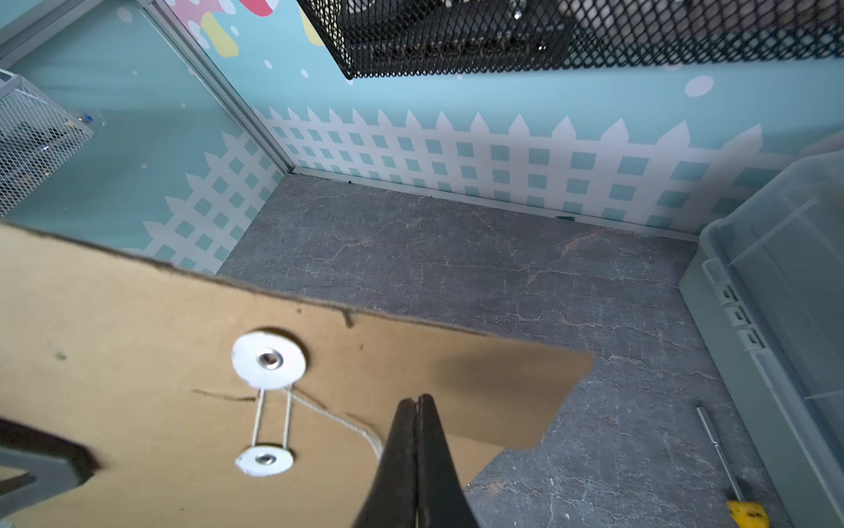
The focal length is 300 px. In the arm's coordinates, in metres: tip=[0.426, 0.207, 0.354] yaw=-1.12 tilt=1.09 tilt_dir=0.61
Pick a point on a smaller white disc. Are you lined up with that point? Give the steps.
Smaller white disc: at (265, 460)
Going straight down, the gripper lands at: (493, 461)
Error right in the image ≈ -0.079 m
Error up in the image ≈ -0.009 m
Image right, in the arm's axes = (cos(yaw), sin(yaw)) = (cos(-1.12), sin(-1.12)) = (0.436, -0.900)
Image up, in the arm's axes = (-sin(yaw), cos(yaw)) = (0.900, 0.436)
Move = error right × image right + error up × image up = -0.079 × (0.436, -0.900) + (-0.009) × (0.900, 0.436) = (-0.043, 0.067) m
New position = tip + move = (0.426, 0.207) + (-0.043, 0.067) = (0.383, 0.274) m
Length of the move = √((-0.043)² + 0.067²) = 0.080 m
Lined up (within 0.02 m)? 0.080 ≥ 0.02, so no
